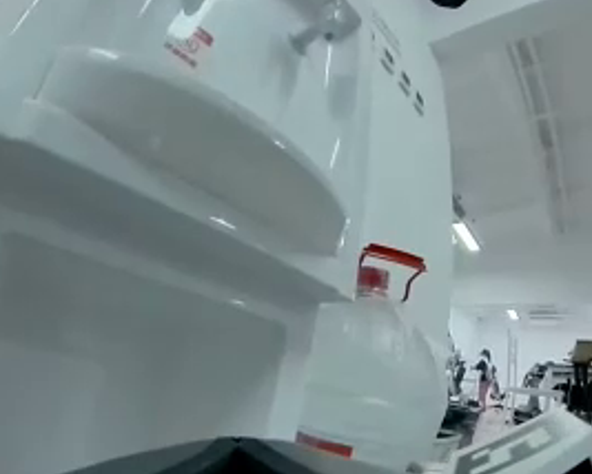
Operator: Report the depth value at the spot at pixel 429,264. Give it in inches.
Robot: 46.4in
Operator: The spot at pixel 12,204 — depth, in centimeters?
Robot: 13.5cm
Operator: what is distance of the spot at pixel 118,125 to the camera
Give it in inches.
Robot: 5.5in
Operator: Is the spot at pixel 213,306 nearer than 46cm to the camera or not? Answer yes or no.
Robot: yes
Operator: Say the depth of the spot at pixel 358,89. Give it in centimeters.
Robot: 35.8cm
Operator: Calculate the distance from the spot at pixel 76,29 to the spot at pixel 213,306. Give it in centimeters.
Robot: 19.6cm
